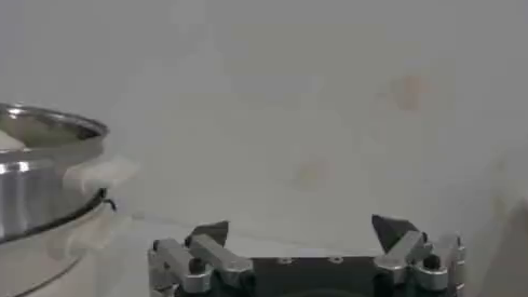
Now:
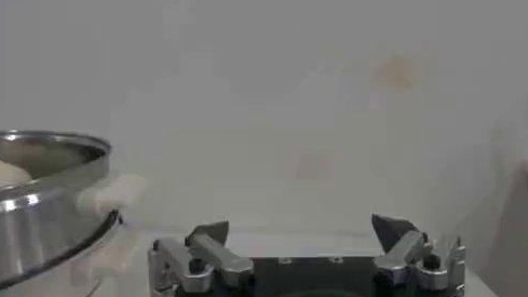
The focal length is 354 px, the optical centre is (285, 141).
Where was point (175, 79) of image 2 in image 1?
[184, 75]
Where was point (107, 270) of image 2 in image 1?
[86, 245]
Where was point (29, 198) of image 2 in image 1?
[20, 165]
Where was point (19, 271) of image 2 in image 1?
[1, 235]
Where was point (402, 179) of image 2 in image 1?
[396, 201]
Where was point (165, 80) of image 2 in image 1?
[175, 75]
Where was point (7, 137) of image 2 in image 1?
[11, 110]
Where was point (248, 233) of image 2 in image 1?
[237, 236]
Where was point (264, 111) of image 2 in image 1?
[266, 117]
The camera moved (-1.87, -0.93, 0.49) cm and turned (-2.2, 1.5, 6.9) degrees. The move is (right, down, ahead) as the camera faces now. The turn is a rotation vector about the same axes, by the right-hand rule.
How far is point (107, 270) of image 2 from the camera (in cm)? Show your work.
Match in image 1: (86, 245)
Lens distortion: small
Corrected for the turn = (86, 245) rotated by (2.2, -1.5, -6.9) degrees = (89, 255)
Parallax in x = 89 − 107 = -18 px
Pixels from centre = 89 − 285 = -196 px
Depth = (focal length × move right − pixels from centre × move ahead) / parallax = (354 × (-1.87) − (-196) × 0.49) / (-18) = (-661.98 − (-96.04)) / (-18) = -565.94 / (-18) = 31.4 cm
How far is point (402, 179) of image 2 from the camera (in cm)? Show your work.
Match in image 1: (396, 201)
Lens distortion: small
Corrected for the turn = (396, 201) rotated by (2.2, -1.5, -6.9) degrees = (391, 174)
Parallax in x = 391 − 402 = -11 px
Pixels from centre = 391 − 285 = 106 px
Depth = (focal length × move right − pixels from centre × move ahead) / parallax = (354 × (-1.87) − 106 × 0.49) / (-11) = (-661.98 − 51.94) / (-11) = -713.92 / (-11) = 64.9 cm
